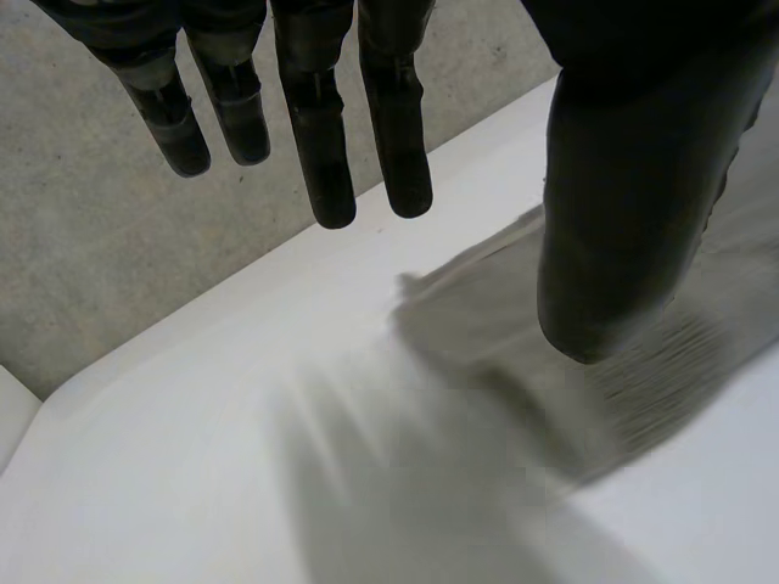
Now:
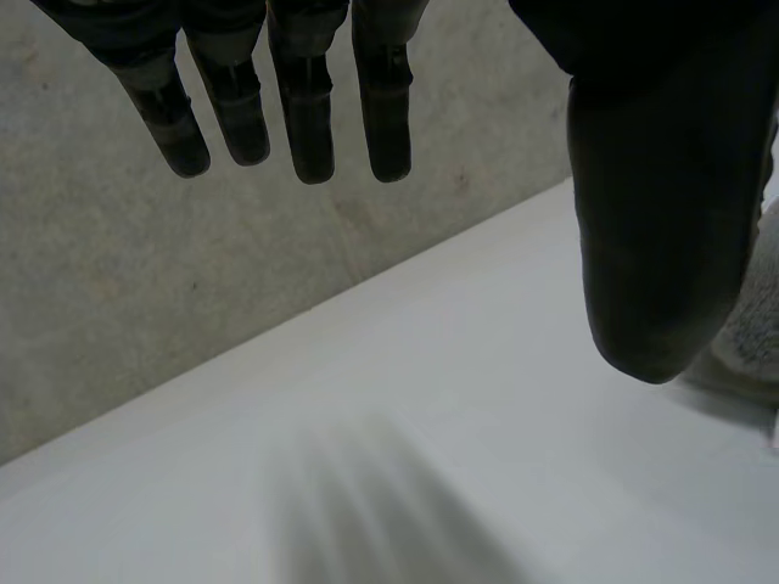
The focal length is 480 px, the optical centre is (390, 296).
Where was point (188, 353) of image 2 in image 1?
[242, 249]
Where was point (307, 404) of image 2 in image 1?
[395, 262]
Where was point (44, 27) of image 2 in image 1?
out of view
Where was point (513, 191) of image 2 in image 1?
[550, 61]
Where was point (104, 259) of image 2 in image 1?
[148, 155]
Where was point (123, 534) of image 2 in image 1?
[248, 385]
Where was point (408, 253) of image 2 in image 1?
[449, 134]
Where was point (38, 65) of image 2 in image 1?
out of view
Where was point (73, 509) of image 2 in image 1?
[183, 378]
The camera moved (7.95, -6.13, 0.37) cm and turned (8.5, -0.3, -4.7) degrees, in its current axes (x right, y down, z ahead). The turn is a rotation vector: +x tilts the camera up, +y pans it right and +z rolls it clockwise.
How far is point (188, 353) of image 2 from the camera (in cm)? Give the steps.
Same point in image 1: (242, 249)
Lens distortion: small
Corrected for the turn = (242, 249) rotated by (-8.5, 0.3, 4.7) degrees = (247, 309)
Parallax in x = 247 − 188 = 59 px
Pixels from centre = 247 − 390 = -143 px
Depth = (focal length × move right − pixels from centre × move ahead) / parallax = (480 × 7.95 − (-143) × 0.37) / 59 = (3816 − (-52.91)) / 59 = 3868.91 / 59 = 65.6 cm
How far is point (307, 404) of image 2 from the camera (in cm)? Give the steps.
Same point in image 1: (395, 262)
Lens distortion: small
Corrected for the turn = (395, 262) rotated by (-8.5, 0.3, 4.7) degrees = (397, 334)
Parallax in x = 397 − 307 = 90 px
Pixels from centre = 397 − 390 = 7 px
Depth = (focal length × move right − pixels from centre × move ahead) / parallax = (480 × 7.95 − 7 × 0.37) / 90 = (3816 − 2.59) / 90 = 3813.41 / 90 = 42.4 cm
